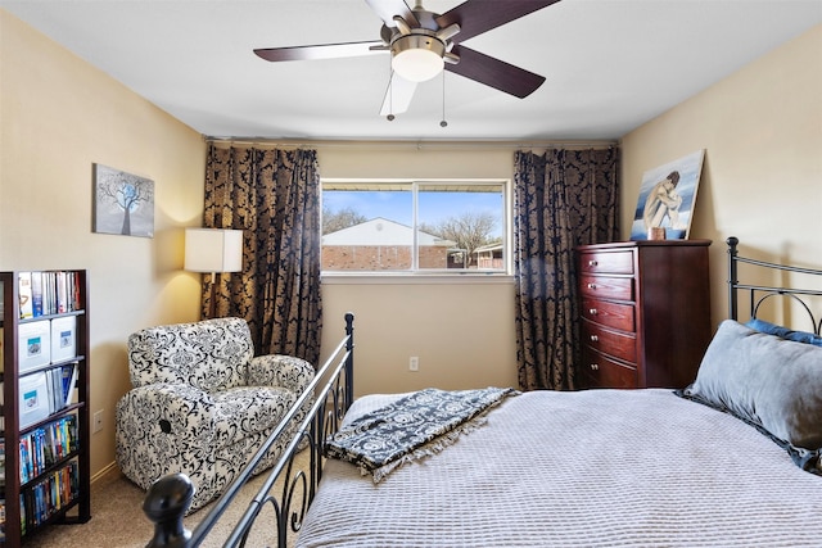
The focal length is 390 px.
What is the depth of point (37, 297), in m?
1.756
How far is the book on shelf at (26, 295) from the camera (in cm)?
170.4
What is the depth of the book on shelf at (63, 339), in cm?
189.3
